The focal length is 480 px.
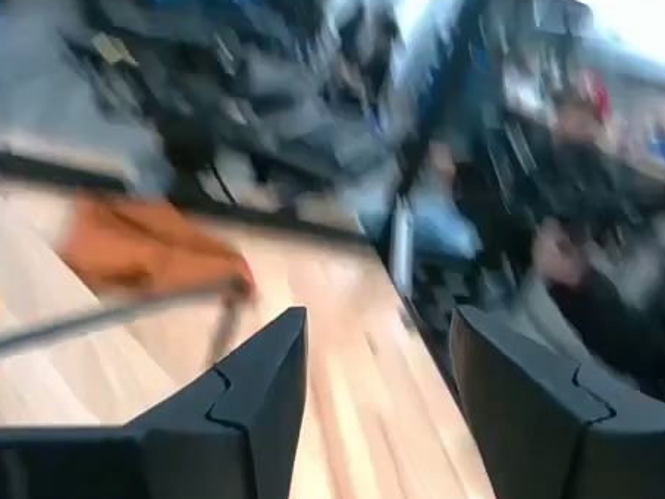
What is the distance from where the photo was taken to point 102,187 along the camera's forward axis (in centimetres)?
77.0

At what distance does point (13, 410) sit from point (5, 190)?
470 mm

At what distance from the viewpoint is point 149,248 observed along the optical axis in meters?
0.659

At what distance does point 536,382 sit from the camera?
0.069 metres

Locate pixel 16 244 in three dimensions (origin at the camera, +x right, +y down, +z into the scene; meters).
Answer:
(-0.336, -0.005, 0.506)

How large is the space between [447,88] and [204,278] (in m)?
0.484

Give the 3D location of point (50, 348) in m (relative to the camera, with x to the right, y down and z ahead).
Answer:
(-0.234, 0.082, 0.396)

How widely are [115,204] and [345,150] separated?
59.6cm

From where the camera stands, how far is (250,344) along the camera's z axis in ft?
0.278

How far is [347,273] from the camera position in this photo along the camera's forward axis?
31.47 inches

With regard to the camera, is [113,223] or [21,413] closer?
[21,413]

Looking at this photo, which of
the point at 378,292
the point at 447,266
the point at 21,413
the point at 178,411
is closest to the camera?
the point at 178,411

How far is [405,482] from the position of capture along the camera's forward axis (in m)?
0.444

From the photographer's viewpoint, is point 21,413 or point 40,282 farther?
point 40,282

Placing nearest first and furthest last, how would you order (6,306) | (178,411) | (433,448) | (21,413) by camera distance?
(178,411)
(21,413)
(6,306)
(433,448)

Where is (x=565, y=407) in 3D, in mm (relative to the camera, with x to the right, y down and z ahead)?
(31, 21, 62)

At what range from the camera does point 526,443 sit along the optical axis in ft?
0.239

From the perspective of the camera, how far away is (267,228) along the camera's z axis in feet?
2.798

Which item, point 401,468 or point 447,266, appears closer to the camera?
point 401,468

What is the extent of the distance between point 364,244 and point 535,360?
83.8 centimetres

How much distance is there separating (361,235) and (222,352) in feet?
1.495

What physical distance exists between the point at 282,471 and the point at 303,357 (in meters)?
0.022

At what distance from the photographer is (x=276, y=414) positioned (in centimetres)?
7.4
